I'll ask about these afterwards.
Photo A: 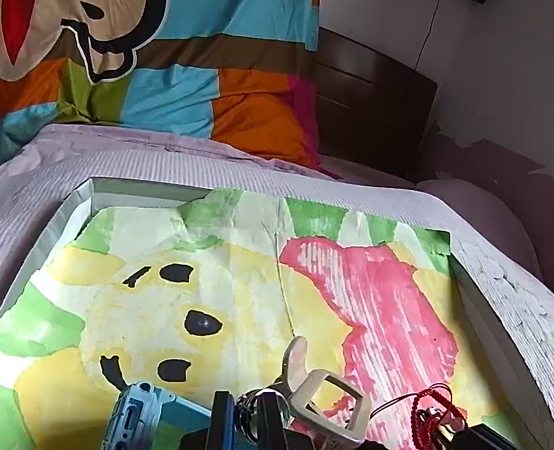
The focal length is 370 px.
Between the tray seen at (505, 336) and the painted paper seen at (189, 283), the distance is 263mm.
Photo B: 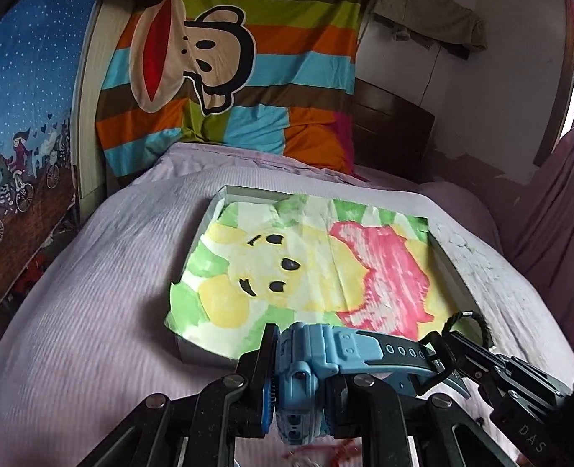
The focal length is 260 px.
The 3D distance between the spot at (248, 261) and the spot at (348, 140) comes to 1286mm.
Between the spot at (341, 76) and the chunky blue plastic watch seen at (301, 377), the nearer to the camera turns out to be the chunky blue plastic watch seen at (301, 377).
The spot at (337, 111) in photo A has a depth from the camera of 1508mm.
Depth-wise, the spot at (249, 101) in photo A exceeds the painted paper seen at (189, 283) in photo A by 904mm.
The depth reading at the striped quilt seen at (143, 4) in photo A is 1054mm.
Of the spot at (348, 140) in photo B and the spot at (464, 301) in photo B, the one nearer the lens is the spot at (464, 301) in photo B.
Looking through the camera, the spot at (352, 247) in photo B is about 354mm away.
